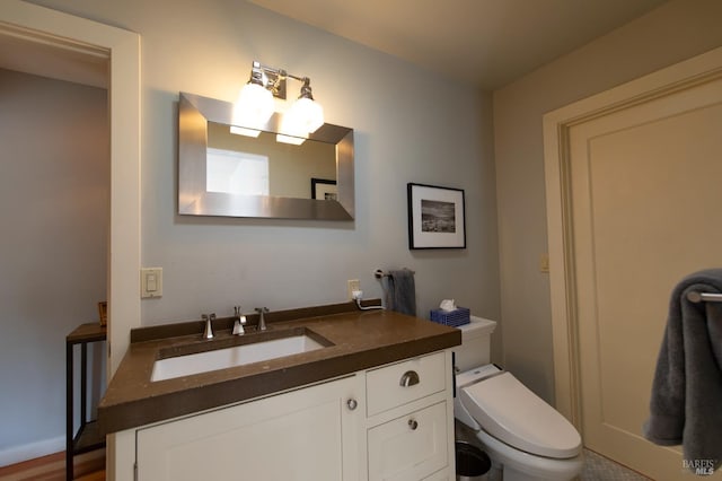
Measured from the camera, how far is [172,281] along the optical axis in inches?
46.0

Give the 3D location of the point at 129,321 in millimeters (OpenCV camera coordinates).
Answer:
(-834, 290, 1089)

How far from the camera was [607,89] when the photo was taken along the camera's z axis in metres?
1.62

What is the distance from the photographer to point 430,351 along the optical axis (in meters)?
1.09

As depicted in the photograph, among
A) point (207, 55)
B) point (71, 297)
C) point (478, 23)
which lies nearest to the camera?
point (207, 55)

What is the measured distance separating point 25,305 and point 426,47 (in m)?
2.68

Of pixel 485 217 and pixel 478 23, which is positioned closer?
pixel 478 23

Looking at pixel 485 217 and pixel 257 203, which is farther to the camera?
pixel 485 217

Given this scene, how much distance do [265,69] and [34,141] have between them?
1.52 meters

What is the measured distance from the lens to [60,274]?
70.1 inches

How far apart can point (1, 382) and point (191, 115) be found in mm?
1850

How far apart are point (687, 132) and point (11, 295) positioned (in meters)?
3.56

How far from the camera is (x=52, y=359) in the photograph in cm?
175

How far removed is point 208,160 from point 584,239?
2045 millimetres

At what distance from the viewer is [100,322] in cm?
167

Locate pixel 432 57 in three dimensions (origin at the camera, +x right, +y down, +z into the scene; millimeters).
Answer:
(423, -1082, 1786)

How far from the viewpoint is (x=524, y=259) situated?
203 centimetres

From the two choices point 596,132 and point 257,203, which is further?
point 596,132

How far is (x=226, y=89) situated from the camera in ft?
4.27

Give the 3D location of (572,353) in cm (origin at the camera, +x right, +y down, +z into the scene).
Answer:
(125, 67, 179)

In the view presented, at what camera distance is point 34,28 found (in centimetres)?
101

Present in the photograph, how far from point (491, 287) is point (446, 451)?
4.10 feet

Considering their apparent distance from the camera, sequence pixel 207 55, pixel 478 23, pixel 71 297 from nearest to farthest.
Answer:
pixel 207 55, pixel 478 23, pixel 71 297
